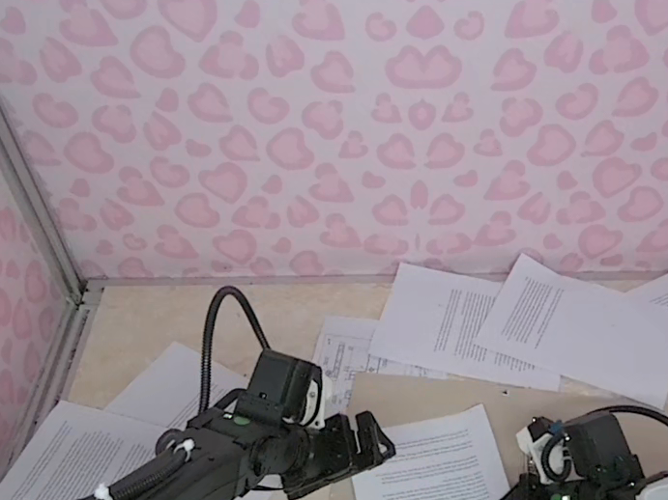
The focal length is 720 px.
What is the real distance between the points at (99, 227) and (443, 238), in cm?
56.7
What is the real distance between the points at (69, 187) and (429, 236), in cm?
57.4
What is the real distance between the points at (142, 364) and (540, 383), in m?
0.61
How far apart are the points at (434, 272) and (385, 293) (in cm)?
9.8
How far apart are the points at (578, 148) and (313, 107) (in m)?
0.40
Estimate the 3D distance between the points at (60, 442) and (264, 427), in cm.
50.1
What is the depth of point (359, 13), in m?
0.94
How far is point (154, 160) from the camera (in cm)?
108.6
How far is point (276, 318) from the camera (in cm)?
119.5
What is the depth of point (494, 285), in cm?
123.1
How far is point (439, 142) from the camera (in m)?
1.07
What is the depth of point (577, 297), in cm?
120.9
